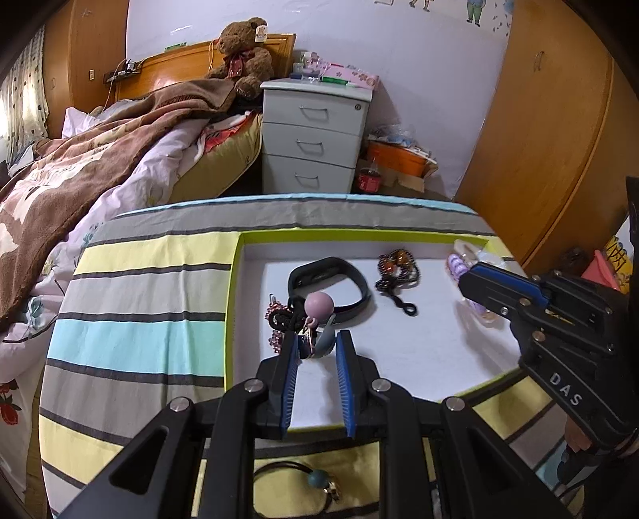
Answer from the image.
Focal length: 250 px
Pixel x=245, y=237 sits 19.8cm from the camera.
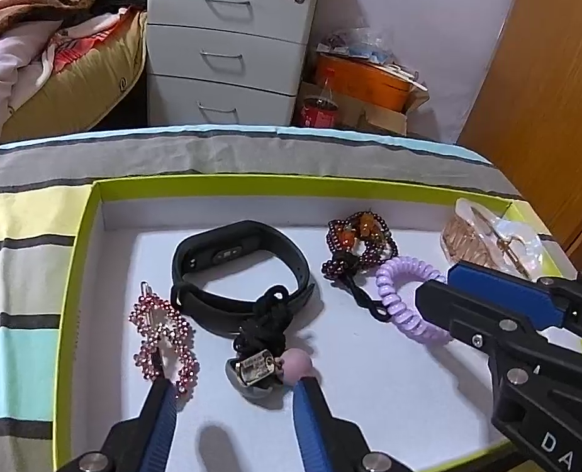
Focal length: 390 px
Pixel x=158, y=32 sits 80.5cm from the camera.
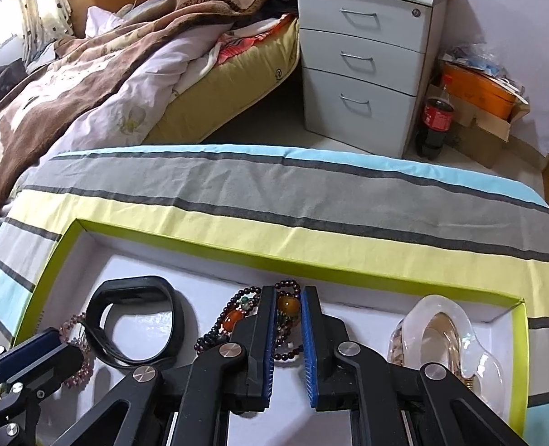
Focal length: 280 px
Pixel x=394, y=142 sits 82.7cm from the camera.
